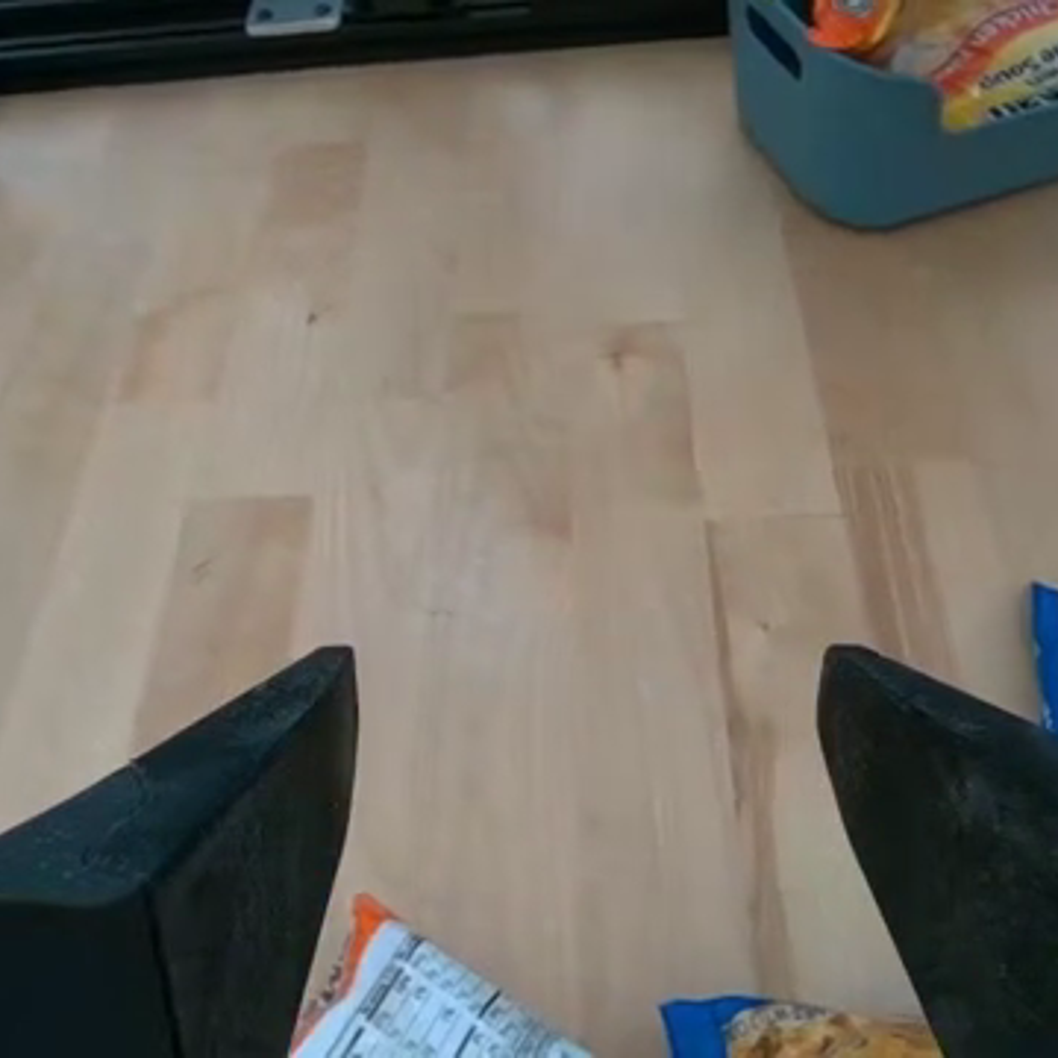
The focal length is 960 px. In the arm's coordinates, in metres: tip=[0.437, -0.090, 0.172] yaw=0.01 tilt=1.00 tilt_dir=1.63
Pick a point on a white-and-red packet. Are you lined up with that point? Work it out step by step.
White-and-red packet: pixel (430, 1009)
Spot straight below the gripper: (600, 1009)
Gap right in the picture: about -0.040 m
Gap up in the picture: about -0.006 m
Picture right, in the arm's axes = (cos(yaw), sin(yaw)) = (cos(0.01), sin(0.01)) = (1.000, 0.010)
Picture up, in the arm's axes = (-sin(yaw), cos(yaw)) = (-0.010, 1.000)
Move = gap right * picture right + gap up * picture up = -0.040 * (1.000, 0.010) + (-0.006) * (-0.010, 1.000) = (-0.040, -0.006) m
Goal = tip + move = (0.437, -0.090) + (-0.040, -0.006) = (0.397, -0.096) m
Distance to move = sqrt((-0.040)^2 + (-0.006)^2) = 0.040 m
Lined up (within 0.02 m)? 0.040 >= 0.02, so no
